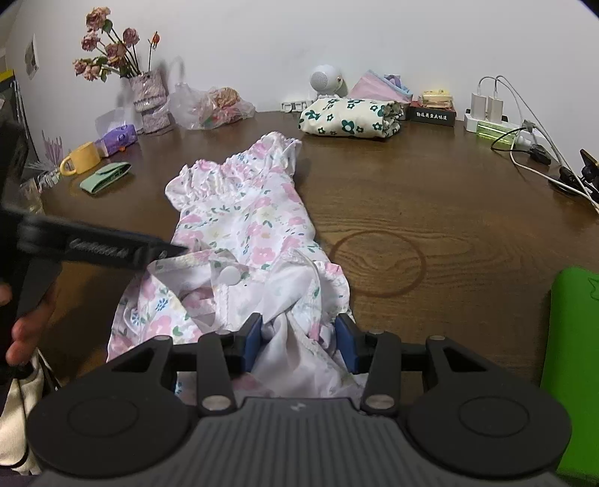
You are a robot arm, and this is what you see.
Question: Distance from pixel (241,91) to pixel (452,114)? Report lengths in cm. A rough figure will do. Format: JSON
Answer: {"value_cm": 63}

Question: Depth of pixel (241,91) from the viewer? Report lengths in cm. A rough figure will do. Format: JSON
Answer: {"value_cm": 77}

Question: Find the depth of pixel (116,51). Report lengths in cm. A rough figure will do. Format: JSON
Answer: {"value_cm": 59}

Question: Find the distance between pixel (194,186) and the camera. Report lengths in cm. A rough figure will do. Format: JSON
Answer: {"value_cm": 29}

Question: Depth comparison between pixel (152,281) and pixel (452,114): which is farther? Format: JSON
Answer: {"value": "pixel (452,114)"}

Question: Find the depth of pixel (470,232). Report lengths in cm. A rough figure will do. Format: JSON
Answer: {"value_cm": 23}

